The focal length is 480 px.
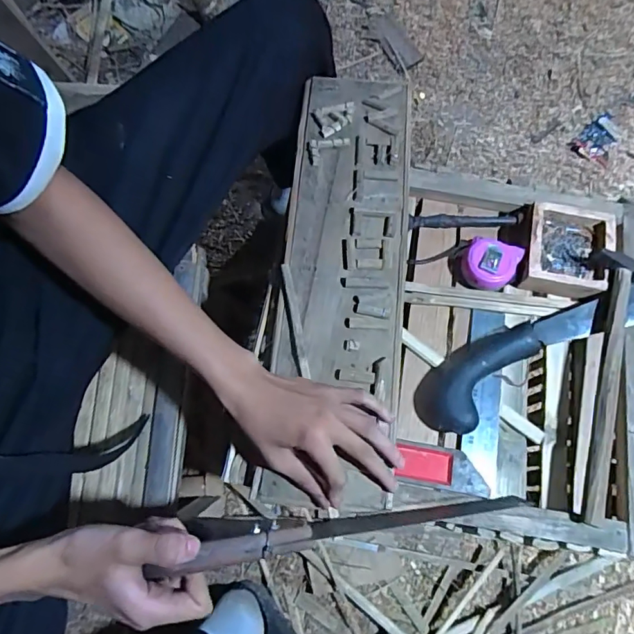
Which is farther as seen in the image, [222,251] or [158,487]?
[222,251]

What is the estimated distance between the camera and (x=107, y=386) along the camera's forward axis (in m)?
0.572

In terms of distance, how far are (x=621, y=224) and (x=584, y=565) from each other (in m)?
0.567

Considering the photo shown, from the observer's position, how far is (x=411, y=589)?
0.796 metres

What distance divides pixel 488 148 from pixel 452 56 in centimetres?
24.5

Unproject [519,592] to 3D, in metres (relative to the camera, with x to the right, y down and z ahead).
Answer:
(0.327, 0.445, 0.781)

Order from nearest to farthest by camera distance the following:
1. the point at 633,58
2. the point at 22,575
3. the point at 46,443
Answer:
the point at 22,575 → the point at 46,443 → the point at 633,58

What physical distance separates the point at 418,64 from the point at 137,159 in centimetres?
85.8

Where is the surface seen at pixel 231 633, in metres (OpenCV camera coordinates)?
(-0.125, 0.460, 0.705)

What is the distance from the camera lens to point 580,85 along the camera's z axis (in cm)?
112.3

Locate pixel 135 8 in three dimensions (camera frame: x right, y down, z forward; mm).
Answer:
(-421, -719, 1126)

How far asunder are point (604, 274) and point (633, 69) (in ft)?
2.916

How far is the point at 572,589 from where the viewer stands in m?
0.800

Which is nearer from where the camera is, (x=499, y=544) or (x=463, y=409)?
(x=463, y=409)

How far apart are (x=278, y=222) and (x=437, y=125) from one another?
0.422 metres

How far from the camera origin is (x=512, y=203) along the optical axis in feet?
1.909

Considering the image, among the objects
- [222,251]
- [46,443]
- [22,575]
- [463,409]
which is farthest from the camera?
[222,251]

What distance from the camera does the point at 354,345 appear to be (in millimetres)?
498

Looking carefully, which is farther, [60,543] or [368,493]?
[368,493]

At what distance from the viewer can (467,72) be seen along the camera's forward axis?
1118 millimetres

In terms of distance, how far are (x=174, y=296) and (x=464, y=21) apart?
113.3cm

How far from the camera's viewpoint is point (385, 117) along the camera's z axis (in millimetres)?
583

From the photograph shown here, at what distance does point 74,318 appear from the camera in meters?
0.471
